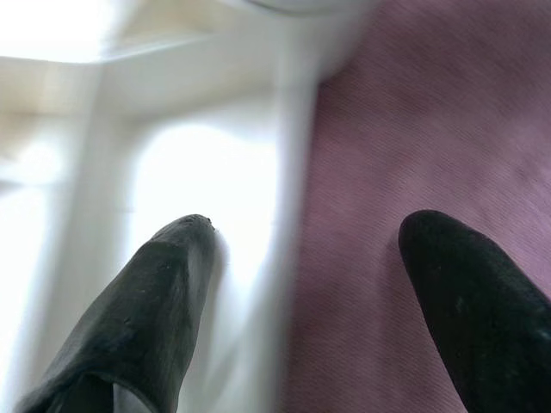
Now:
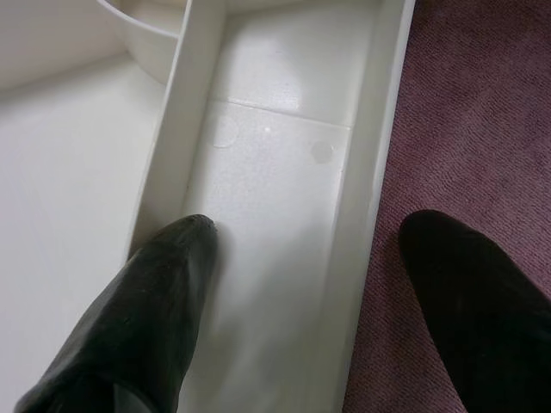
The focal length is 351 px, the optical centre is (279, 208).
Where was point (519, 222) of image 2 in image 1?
hidden
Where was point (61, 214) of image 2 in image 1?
out of view
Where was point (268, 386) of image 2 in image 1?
out of view
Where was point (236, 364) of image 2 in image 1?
out of view
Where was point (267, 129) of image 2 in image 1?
hidden
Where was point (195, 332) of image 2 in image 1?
on the gripper
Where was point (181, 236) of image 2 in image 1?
on the gripper
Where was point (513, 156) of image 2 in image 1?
hidden
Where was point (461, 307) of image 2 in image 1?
on the gripper
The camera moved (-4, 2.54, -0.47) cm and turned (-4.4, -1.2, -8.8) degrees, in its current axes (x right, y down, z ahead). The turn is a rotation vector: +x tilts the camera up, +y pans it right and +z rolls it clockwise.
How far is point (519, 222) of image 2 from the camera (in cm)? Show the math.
Same point in image 1: hidden, so can't triangulate
Depth by eye ≈ 12.5 cm
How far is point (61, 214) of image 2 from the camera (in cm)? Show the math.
Same point in image 1: out of view, so can't triangulate
Depth by eye ≈ 12.0 cm
